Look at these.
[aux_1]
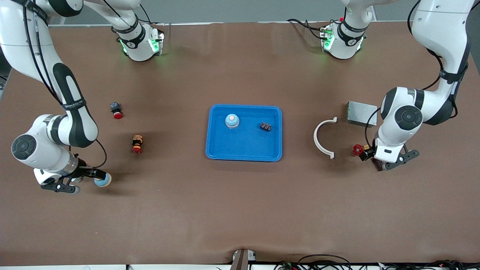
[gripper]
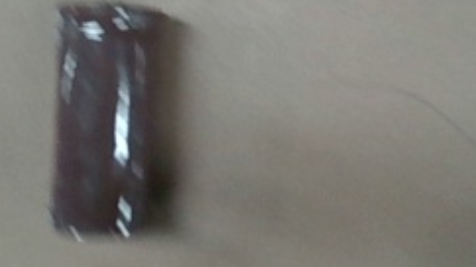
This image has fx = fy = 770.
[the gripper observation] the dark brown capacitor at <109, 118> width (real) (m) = 0.027
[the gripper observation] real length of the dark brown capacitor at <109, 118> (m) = 0.063
